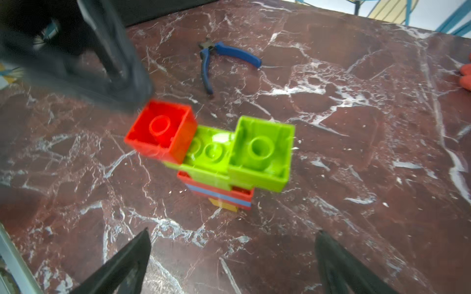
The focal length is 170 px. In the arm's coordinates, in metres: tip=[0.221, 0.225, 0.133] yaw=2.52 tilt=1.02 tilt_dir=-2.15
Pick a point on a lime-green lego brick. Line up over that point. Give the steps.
Lime-green lego brick: at (259, 166)
Spot straight below the gripper: (239, 247)
Error right in the picture ≈ 0.016 m
Error up in the picture ≈ 0.030 m
Picture right, in the arm's axes = (cos(yaw), sin(yaw)) = (cos(2.52), sin(2.52)) = (-0.813, 0.582)
Picture up, in the arm's axes = (-sin(yaw), cos(yaw)) = (-0.582, -0.813)
Move = error right × picture right + error up × picture up = 0.016 × (-0.813, 0.582) + 0.030 × (-0.582, -0.813) = (-0.030, -0.015) m
New position = tip + move = (0.221, 0.225) + (-0.030, -0.015) = (0.191, 0.210) m
Distance to move = √((-0.030)² + (-0.015)²) = 0.034 m
Already lined up (within 0.02 m)? 0.034 ≥ 0.02, so no
